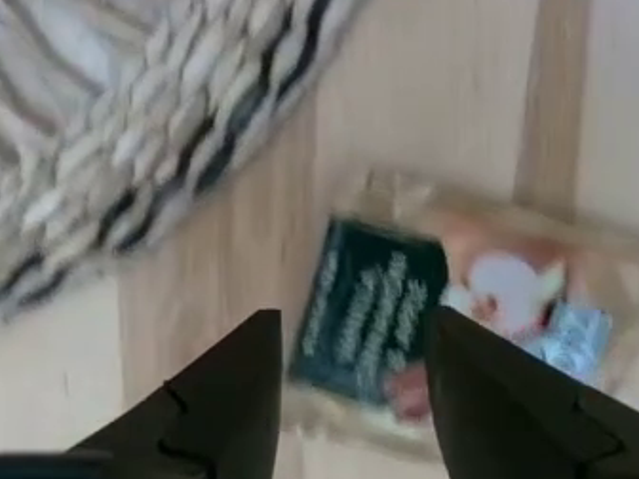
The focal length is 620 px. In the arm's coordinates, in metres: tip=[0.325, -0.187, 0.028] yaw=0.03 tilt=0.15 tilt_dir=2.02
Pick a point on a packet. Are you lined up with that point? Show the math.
Packet: pixel (430, 246)
Going straight down, the gripper lands at: (353, 282)
Gap right in the picture ≈ 0.017 m
Gap up in the picture ≈ 0.008 m
Picture right, in the arm's axes = (cos(yaw), sin(yaw)) = (cos(0.03), sin(0.03)) = (1.000, 0.030)
Picture up, in the arm's axes = (-sin(yaw), cos(yaw)) = (-0.030, 1.000)
Move = gap right · picture right + gap up · picture up = 0.017 · (1.000, 0.030) + 0.008 · (-0.030, 1.000) = (0.017, 0.009) m
Goal = tip + move = (0.325, -0.187) + (0.017, 0.009) = (0.342, -0.178) m
Length of the move = √(0.017² + 0.009²) = 0.019 m
Lined up (within 0.02 m)? 0.019 < 0.02, so yes
